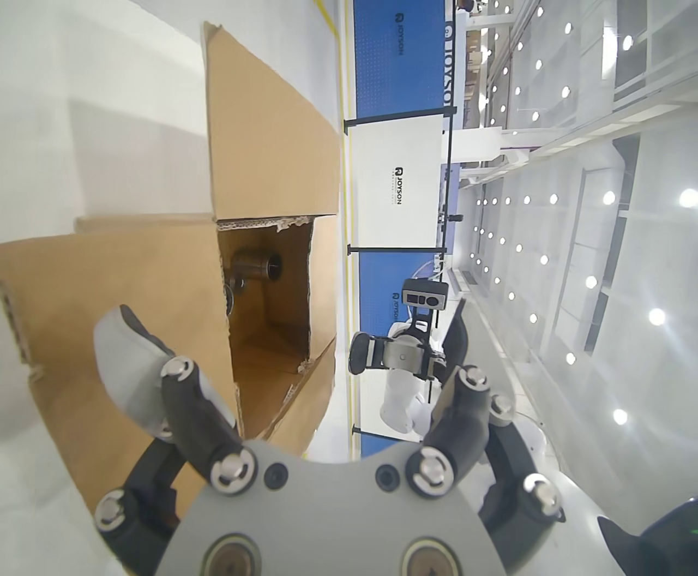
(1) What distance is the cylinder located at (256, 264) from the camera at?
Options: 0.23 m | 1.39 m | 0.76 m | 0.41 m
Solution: 0.41 m
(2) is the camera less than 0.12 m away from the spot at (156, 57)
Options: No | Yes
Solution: No
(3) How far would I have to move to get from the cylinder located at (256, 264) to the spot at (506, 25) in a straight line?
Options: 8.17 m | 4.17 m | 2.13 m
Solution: 8.17 m
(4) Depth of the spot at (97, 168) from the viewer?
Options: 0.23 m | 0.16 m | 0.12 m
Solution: 0.23 m
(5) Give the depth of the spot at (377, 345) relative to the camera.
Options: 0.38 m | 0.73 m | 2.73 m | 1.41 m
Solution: 0.38 m
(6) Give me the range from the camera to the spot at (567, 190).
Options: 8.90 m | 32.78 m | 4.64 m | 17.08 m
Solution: 4.64 m
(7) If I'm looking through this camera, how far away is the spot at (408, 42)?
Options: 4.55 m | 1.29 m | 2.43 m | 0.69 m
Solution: 2.43 m
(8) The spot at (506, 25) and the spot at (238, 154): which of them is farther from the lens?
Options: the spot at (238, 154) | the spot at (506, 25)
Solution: the spot at (506, 25)
